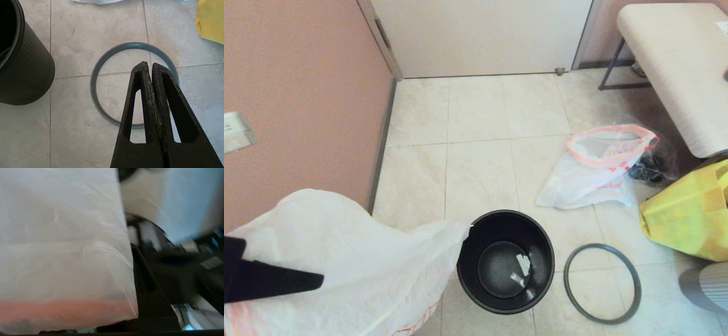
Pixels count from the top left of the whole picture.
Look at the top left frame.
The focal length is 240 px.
What's the distance from my viewpoint to the surface at x=23, y=166? I need it in inches. about 25.9 in
How far does the surface at x=173, y=45 lie from the point of view of this shot? I need it in inches. about 27.4 in
Could you estimate how far the surface at x=68, y=81 is from the camera? I need it in inches. about 27.7 in
How far is the surface at x=83, y=112 from me, looking through this camera? I need it in inches. about 26.6 in
I want to know how far the surface at x=120, y=55 is from the camera. I need it in inches. about 27.7 in
